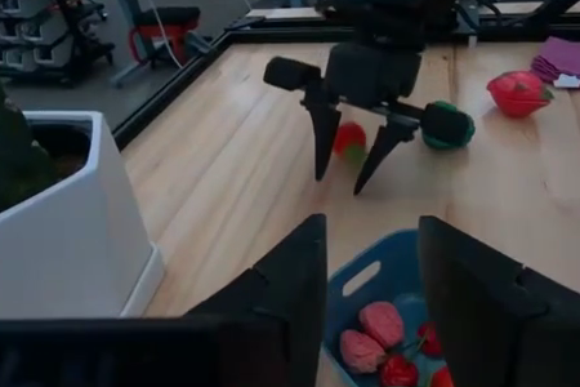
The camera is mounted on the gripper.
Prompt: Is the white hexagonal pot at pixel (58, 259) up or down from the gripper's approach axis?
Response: Down

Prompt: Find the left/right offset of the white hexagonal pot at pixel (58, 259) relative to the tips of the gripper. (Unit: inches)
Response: Left 6.9 inches

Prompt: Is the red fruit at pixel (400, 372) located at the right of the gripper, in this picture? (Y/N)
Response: Y

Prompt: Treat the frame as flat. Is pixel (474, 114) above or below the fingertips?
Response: Above

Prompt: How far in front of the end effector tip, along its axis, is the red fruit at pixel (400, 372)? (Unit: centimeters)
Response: 9.4 centimeters

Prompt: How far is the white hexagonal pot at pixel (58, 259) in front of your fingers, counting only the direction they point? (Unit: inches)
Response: 4.5 inches

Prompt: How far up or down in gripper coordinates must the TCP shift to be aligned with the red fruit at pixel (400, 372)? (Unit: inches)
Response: Down 5.7 inches

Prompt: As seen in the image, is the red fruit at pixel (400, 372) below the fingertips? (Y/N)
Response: Y

